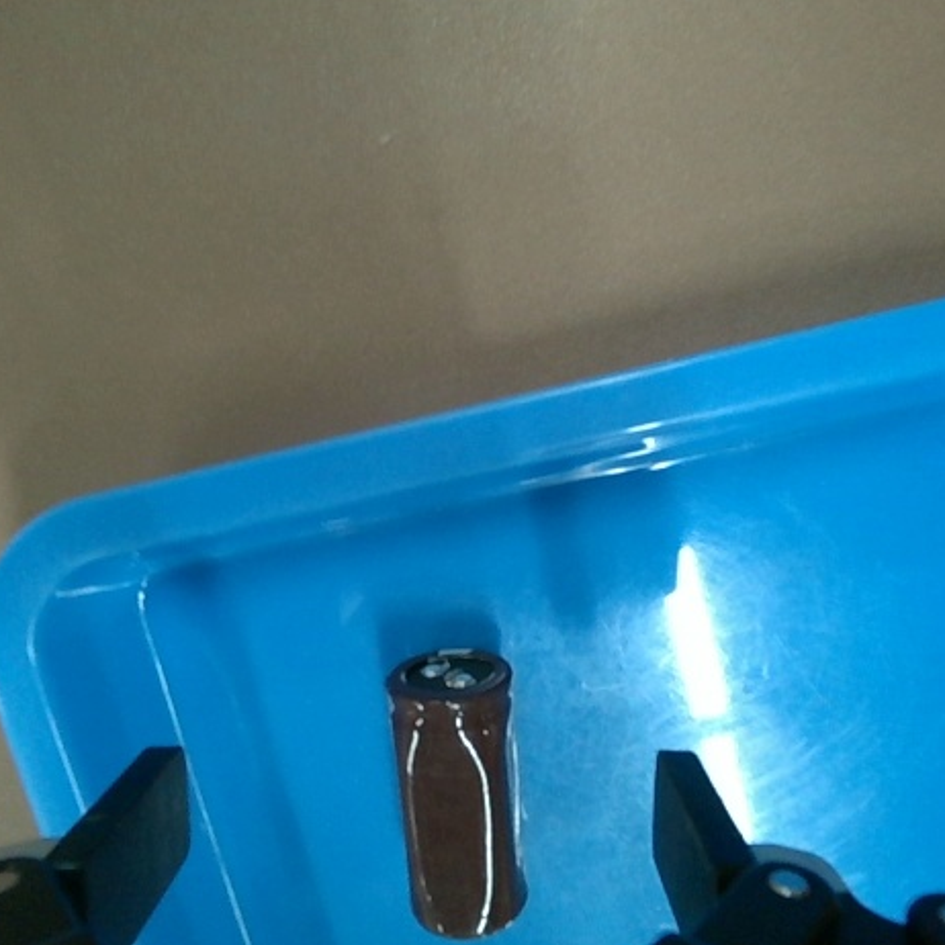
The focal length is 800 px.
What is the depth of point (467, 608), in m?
0.199
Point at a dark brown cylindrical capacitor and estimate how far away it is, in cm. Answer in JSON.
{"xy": [448, 694], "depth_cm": 17.9}
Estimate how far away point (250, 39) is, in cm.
17.9
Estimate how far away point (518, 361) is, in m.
0.189
